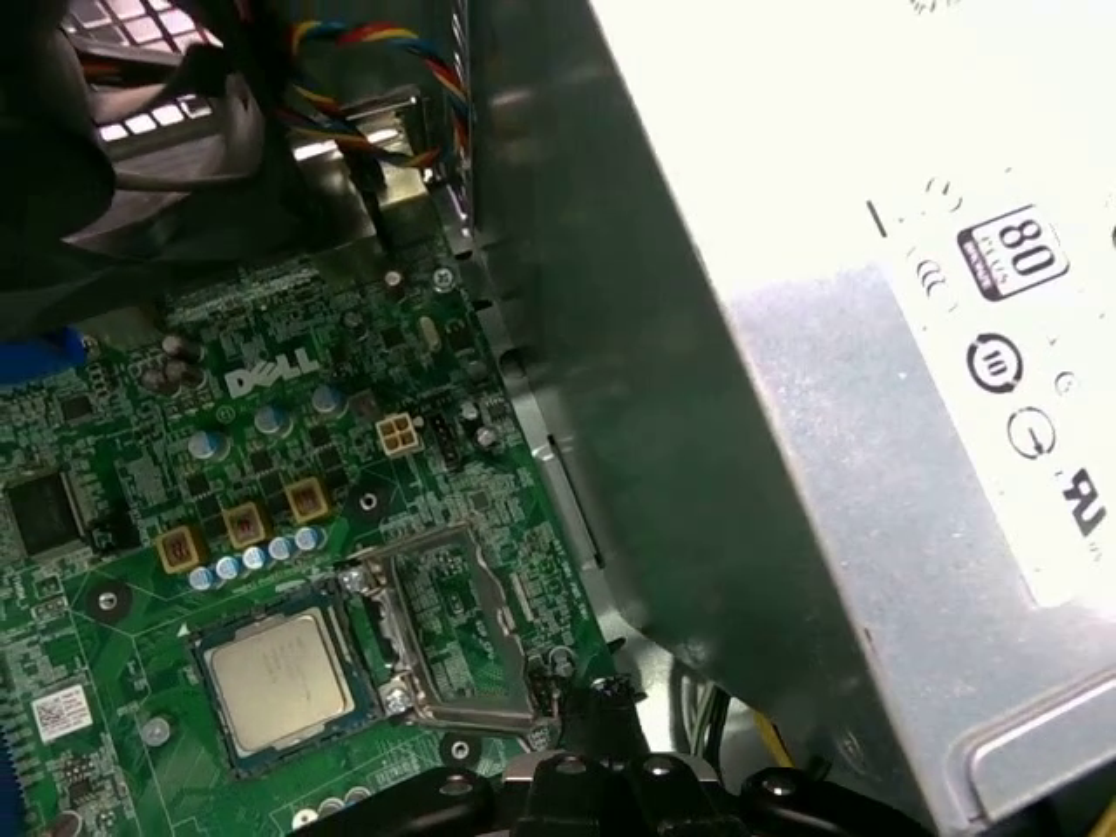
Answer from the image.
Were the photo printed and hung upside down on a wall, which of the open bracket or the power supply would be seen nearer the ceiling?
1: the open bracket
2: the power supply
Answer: 1
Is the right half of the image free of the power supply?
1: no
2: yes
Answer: 1
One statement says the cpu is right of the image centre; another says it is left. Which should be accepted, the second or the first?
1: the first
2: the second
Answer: 2
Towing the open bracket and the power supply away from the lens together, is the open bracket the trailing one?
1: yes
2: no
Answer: 2
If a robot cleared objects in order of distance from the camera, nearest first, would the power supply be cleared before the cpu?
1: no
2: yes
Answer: 2
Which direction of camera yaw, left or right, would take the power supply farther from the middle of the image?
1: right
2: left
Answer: 2
